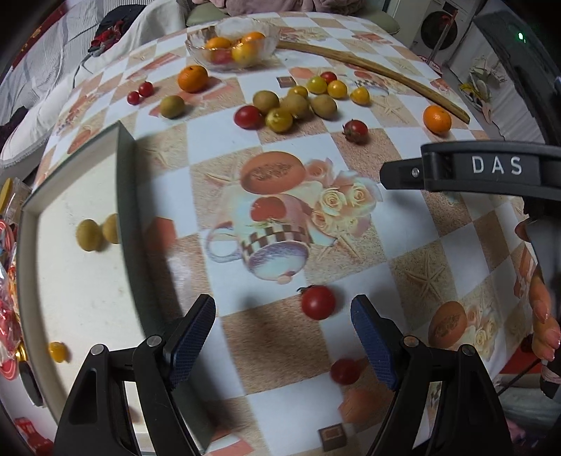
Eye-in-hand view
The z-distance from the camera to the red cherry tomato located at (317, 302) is 0.127 meters.
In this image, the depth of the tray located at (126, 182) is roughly 0.143 meters.
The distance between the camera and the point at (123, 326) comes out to 0.127 meters.
